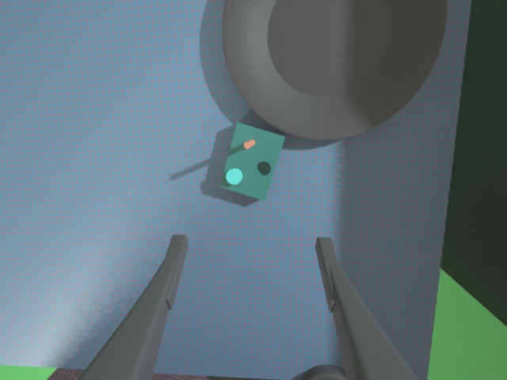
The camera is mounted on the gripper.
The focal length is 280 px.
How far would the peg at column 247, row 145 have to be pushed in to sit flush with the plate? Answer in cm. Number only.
5
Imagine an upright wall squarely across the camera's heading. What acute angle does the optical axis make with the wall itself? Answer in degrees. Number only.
14
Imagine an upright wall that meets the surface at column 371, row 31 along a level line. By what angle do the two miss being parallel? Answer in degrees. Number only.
90
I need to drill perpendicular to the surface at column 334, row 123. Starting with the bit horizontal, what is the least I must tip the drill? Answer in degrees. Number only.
70
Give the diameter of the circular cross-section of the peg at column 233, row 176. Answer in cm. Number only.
2
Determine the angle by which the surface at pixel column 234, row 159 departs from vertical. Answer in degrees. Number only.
90
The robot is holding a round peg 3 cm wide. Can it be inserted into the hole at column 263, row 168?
nope
